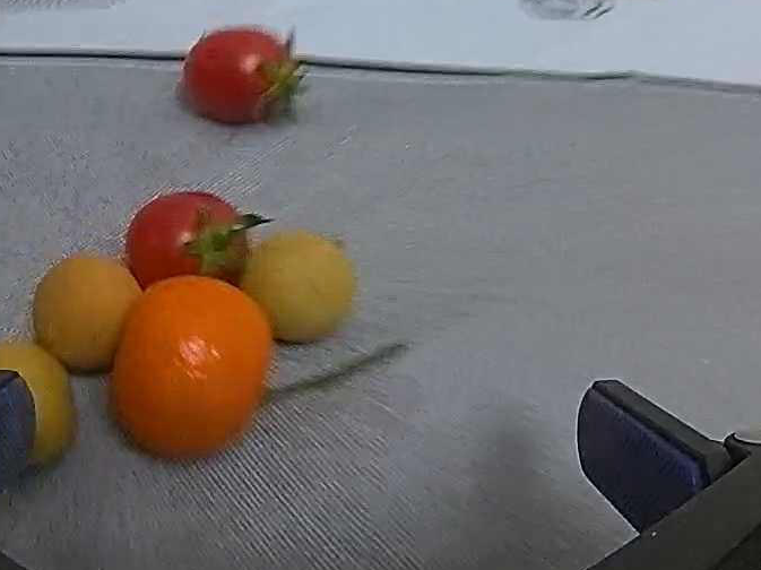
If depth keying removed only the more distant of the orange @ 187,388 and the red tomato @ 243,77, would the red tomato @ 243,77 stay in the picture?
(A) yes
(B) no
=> (B) no
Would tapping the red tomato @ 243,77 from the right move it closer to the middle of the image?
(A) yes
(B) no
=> (B) no
